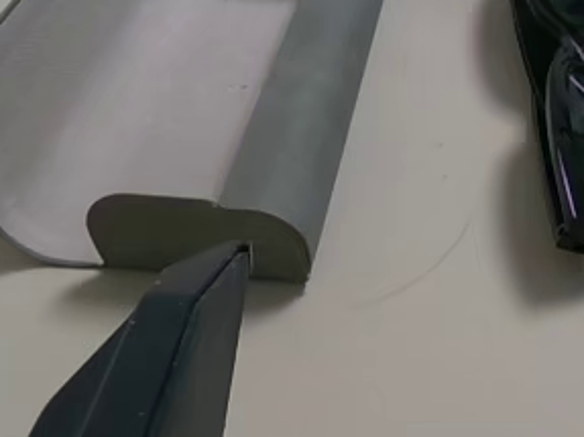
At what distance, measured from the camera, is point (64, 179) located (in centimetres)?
24.7

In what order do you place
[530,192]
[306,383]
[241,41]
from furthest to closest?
1. [241,41]
2. [530,192]
3. [306,383]

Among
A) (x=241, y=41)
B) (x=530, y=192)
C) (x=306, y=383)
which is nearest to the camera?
(x=306, y=383)

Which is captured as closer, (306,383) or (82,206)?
(306,383)

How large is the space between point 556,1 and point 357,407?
15.7 centimetres

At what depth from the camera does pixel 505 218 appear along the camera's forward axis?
22.2 cm

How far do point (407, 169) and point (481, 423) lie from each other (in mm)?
88

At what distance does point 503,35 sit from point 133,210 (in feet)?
0.500

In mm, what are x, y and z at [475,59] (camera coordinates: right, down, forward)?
(64, -55, 276)

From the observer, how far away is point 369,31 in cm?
27.7

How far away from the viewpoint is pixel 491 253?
0.215 meters

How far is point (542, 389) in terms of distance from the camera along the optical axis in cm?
18.3

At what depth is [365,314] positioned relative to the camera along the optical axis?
20.6cm

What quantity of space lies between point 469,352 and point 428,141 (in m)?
0.080

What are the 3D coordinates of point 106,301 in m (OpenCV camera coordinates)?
(-0.048, 0.022, 0.220)

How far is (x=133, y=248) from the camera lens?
22.0 centimetres

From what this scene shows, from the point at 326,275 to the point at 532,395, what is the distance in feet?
0.208

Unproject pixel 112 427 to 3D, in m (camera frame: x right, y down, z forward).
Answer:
(-0.018, 0.022, 0.085)

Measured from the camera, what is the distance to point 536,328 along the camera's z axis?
19.6cm

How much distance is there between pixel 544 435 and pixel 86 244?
0.134 m

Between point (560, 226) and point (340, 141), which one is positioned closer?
point (560, 226)

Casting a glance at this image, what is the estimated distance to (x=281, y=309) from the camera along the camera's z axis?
0.210m

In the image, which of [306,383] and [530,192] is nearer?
[306,383]
